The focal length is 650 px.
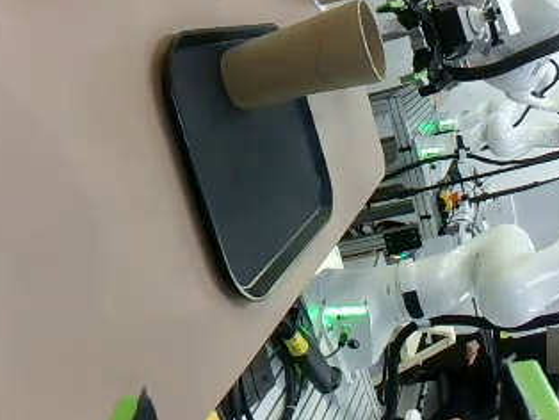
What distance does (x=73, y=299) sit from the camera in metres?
0.391

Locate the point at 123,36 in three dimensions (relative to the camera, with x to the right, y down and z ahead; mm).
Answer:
(-129, -139, 503)

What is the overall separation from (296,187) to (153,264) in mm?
376

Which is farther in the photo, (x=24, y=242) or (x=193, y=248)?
(x=193, y=248)

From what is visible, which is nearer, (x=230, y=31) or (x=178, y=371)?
(x=178, y=371)

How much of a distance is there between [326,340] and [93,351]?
725 mm

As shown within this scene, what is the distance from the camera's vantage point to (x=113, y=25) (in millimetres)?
489

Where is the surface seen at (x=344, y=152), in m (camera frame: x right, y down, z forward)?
(0.106, -0.094, 1.053)

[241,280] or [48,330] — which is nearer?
[48,330]

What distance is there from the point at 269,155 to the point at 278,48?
19.6cm

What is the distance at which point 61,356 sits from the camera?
1.206ft

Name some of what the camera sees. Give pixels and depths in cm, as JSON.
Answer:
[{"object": "tray cup", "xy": [308, 56], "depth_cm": 58.3}]

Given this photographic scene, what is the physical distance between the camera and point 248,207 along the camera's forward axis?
683 mm

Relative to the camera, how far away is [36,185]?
377 millimetres

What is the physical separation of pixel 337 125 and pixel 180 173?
54.8 centimetres

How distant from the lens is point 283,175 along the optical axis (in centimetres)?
80.3

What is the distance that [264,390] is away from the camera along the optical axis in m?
0.895

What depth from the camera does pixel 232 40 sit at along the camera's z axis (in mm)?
671
